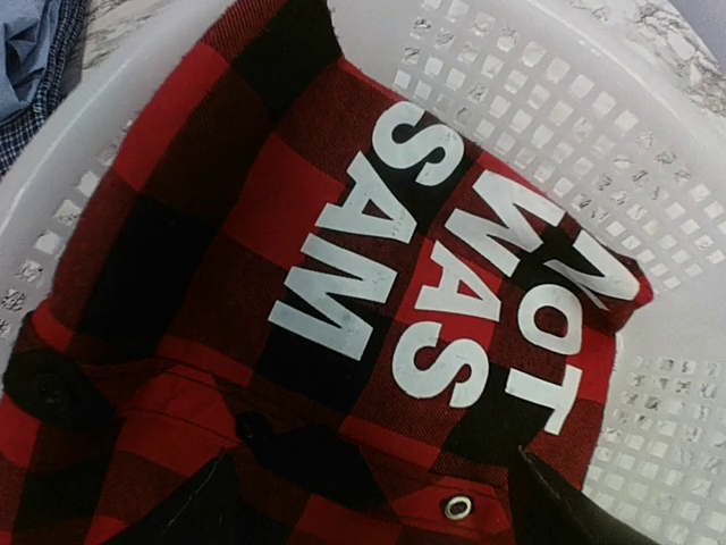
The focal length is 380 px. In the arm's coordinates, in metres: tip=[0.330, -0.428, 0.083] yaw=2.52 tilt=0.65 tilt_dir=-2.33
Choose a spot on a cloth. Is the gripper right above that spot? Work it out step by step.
Cloth: pixel (319, 328)
Going straight down, the gripper lands at: (363, 449)
Offset right in the image ≈ -0.015 m
Offset up in the image ≈ 0.045 m
Image right, in the arm's axes = (cos(yaw), sin(yaw)) = (cos(2.52), sin(2.52)) = (-0.813, 0.582)
Image up, in the arm's axes = (-sin(yaw), cos(yaw)) = (-0.582, -0.813)
Move = offset right × image right + offset up × image up = -0.015 × (-0.813, 0.582) + 0.045 × (-0.582, -0.813) = (-0.014, -0.045) m
Goal = tip + move = (0.330, -0.428) + (-0.014, -0.045) = (0.316, -0.473) m
Distance to move = √((-0.014)² + (-0.045)²) = 0.047 m
Lined up (within 0.02 m)? 0.047 ≥ 0.02, so no
